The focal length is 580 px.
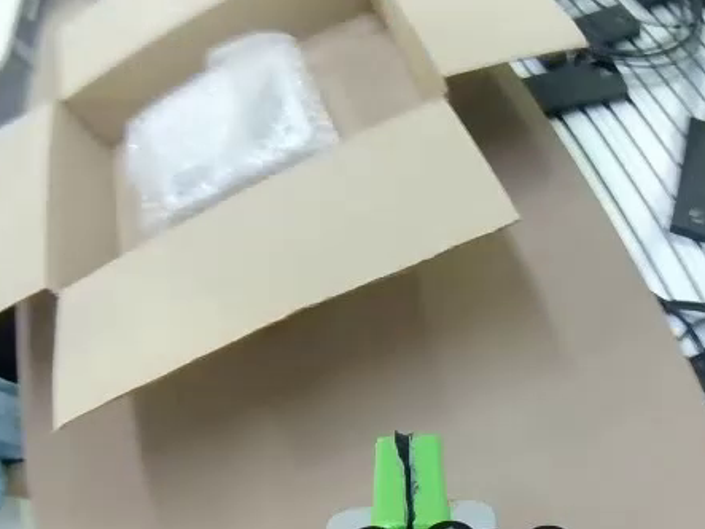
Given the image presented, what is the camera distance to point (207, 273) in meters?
0.370

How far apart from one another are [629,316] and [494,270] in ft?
0.357

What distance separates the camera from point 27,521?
1.513 m

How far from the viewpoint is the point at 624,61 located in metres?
0.615

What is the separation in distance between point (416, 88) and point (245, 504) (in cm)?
39.6

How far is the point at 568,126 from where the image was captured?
63.4 cm

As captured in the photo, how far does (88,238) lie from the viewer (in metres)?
0.524

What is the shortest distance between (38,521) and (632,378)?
21.50 inches

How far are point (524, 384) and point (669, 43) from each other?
1.613 feet

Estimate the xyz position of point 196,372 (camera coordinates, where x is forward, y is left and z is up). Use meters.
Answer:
(0.480, 0.135, -0.091)

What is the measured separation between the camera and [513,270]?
1.399ft

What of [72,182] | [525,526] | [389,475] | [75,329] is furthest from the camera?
[72,182]

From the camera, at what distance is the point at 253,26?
571 millimetres

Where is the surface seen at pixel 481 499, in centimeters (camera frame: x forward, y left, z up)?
(36.4, -8.8, -15.9)

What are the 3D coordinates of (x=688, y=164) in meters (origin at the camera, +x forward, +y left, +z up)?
(0.549, -0.363, 0.115)

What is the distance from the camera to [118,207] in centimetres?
59.8

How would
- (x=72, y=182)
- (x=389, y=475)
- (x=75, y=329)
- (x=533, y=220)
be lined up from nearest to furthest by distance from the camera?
(x=389, y=475) → (x=75, y=329) → (x=533, y=220) → (x=72, y=182)

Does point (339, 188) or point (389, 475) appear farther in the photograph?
point (339, 188)

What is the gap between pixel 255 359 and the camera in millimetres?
467

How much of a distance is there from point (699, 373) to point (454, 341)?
0.797 feet

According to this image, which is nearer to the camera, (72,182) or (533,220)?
(533,220)

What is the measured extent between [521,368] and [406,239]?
0.470ft

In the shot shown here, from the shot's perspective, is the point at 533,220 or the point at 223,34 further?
the point at 223,34
